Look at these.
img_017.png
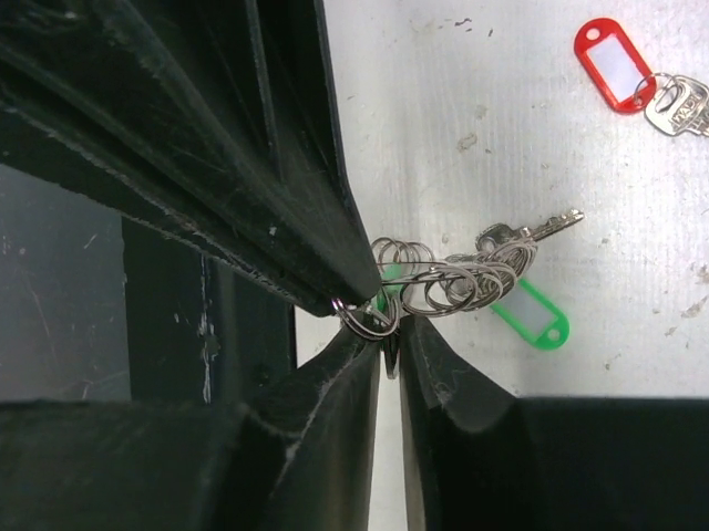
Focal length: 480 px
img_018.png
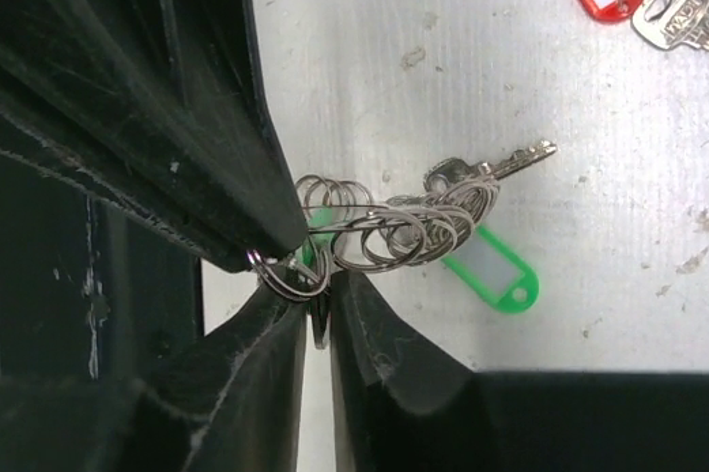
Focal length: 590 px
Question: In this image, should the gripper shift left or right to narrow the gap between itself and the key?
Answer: right

